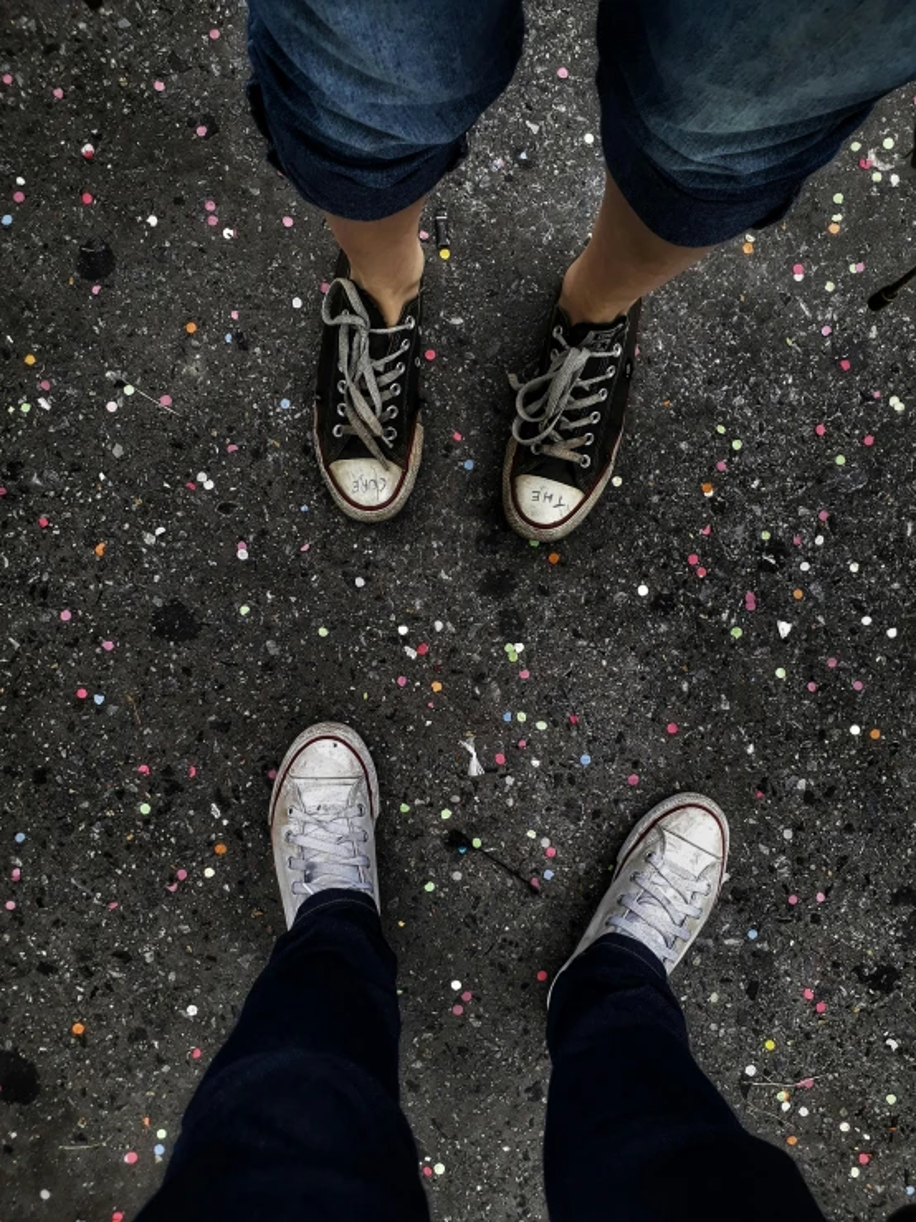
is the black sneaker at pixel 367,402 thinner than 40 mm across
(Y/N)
N
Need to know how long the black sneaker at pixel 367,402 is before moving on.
~263 mm
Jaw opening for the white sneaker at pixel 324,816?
~104 mm
